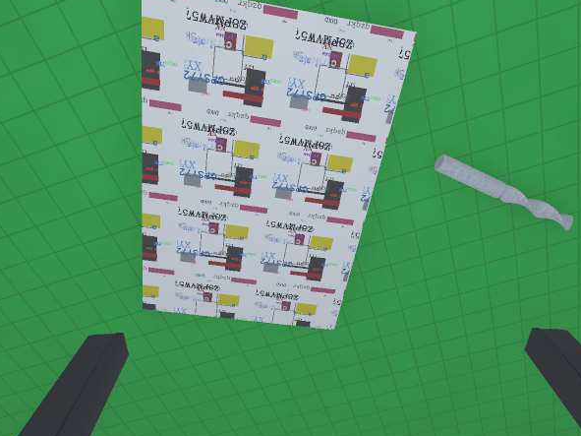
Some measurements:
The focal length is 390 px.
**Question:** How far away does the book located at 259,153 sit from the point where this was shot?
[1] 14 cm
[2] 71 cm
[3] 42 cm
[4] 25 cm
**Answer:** 4

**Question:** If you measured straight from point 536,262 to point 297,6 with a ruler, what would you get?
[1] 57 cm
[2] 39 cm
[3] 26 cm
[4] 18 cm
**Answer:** 3

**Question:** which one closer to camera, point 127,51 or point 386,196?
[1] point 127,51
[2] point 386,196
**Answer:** 1

